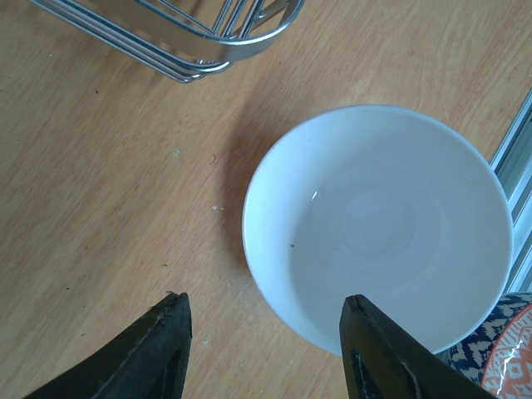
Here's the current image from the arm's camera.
Prompt: If this photo were printed on thin paper and viewed from the printed side, on which side would the white bowl at pixel [374, 203] be: right or left?
Response: right

Prompt: If the camera pans right, will the white bowl at pixel [374, 203] drift toward the middle of the frame?
Response: yes

